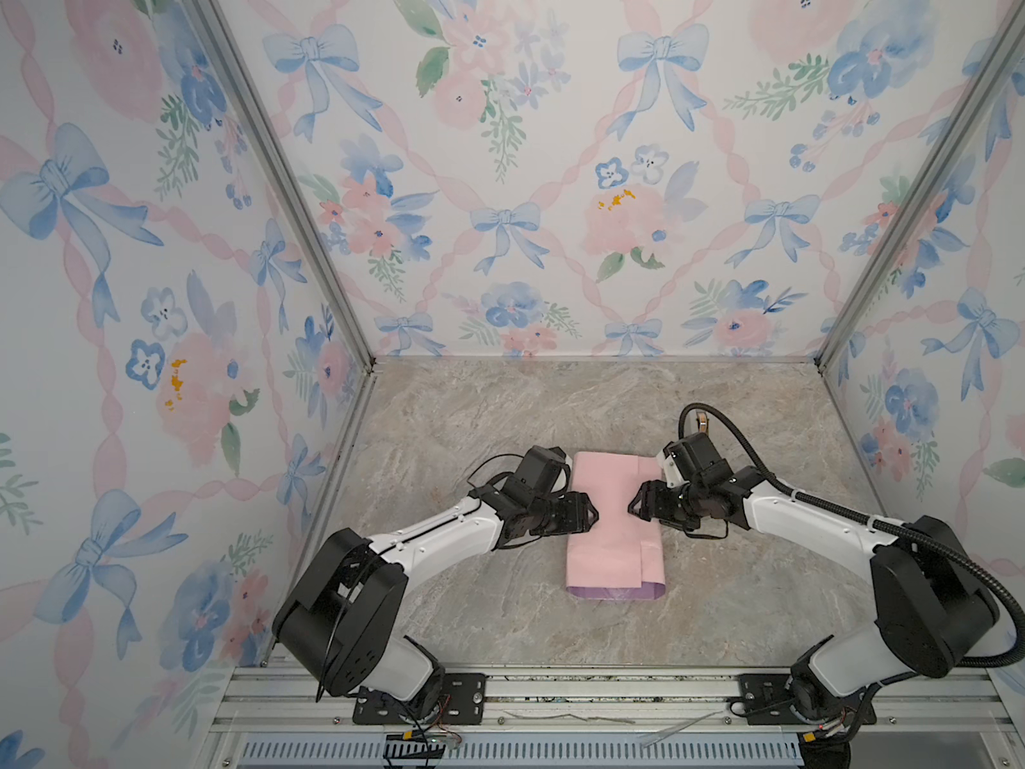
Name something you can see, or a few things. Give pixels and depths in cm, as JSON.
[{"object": "purple wrapping paper sheet", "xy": [621, 555], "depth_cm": 83.7}, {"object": "aluminium front rail frame", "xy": [980, 709], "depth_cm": 75.7}, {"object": "black corrugated cable conduit", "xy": [791, 489], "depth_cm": 59.1}]
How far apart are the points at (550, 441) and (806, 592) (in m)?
0.583
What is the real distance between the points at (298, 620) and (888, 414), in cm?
114.0
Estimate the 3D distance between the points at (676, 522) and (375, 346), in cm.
90.1
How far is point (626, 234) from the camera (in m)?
1.021
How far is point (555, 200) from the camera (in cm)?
97.1
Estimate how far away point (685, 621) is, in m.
0.839
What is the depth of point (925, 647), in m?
0.450
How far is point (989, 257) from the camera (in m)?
0.795
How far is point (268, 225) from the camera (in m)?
0.887
